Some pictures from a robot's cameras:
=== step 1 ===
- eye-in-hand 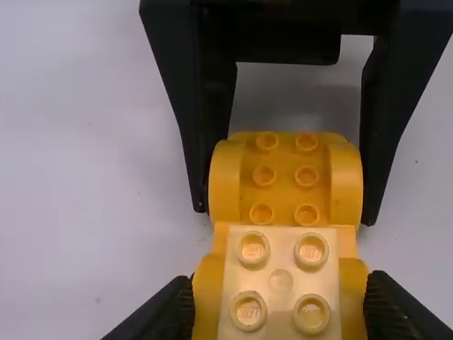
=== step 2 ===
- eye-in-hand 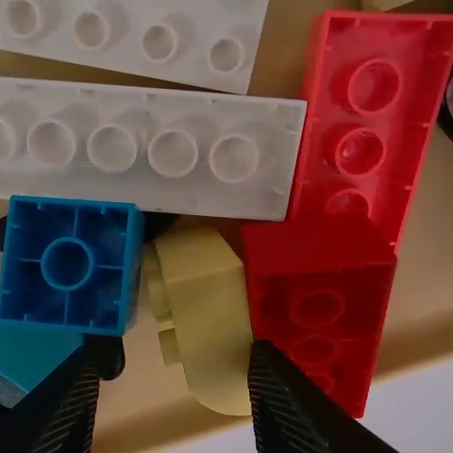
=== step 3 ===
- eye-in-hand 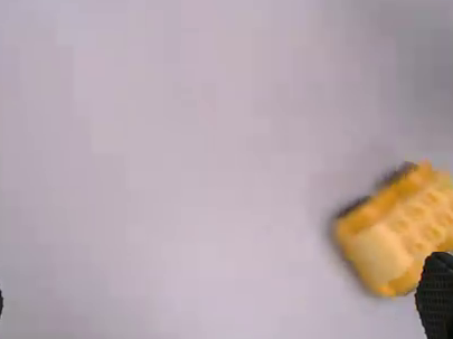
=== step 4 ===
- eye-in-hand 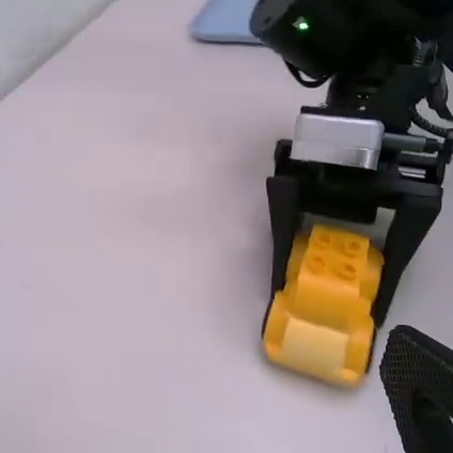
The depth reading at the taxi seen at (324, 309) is 23.0 cm.
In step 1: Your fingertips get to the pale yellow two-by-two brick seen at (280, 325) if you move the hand 0.0 cm to the left, 0.4 cm down and 0.7 cm back.
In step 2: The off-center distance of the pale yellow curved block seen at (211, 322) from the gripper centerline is 0.9 cm to the right.
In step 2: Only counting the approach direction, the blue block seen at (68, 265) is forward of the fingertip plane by 0.8 cm.
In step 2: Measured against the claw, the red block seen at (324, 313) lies right.
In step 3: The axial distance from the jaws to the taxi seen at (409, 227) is 14.6 cm.
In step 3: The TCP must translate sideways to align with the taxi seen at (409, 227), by 12.5 cm to the right.
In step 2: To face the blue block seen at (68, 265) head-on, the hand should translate 2.6 cm to the left and 2.4 cm up.
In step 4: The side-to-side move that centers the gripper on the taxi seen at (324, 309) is 7.9 cm to the right.
